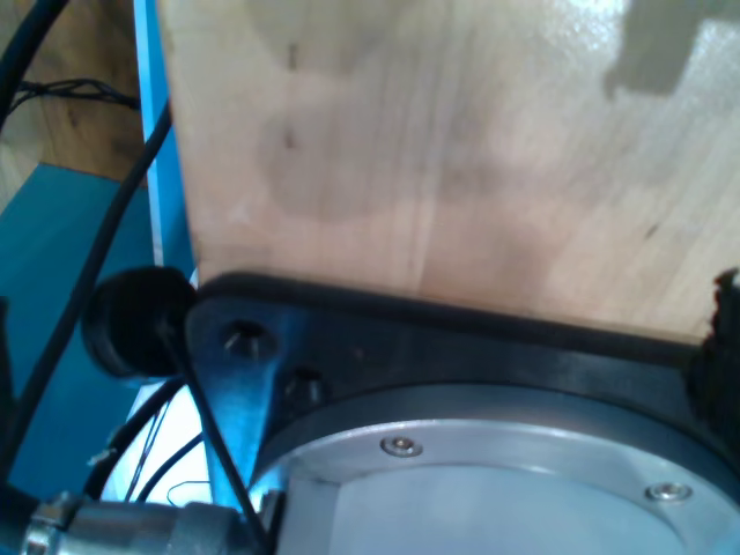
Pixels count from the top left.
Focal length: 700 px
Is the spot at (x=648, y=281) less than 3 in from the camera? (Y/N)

N

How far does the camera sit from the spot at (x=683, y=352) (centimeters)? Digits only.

13.6

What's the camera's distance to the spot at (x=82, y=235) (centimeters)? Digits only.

139.9

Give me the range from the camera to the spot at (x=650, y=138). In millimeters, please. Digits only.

106

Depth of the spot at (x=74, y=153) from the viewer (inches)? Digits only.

52.8

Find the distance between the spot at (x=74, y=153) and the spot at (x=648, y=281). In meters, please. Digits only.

1.379

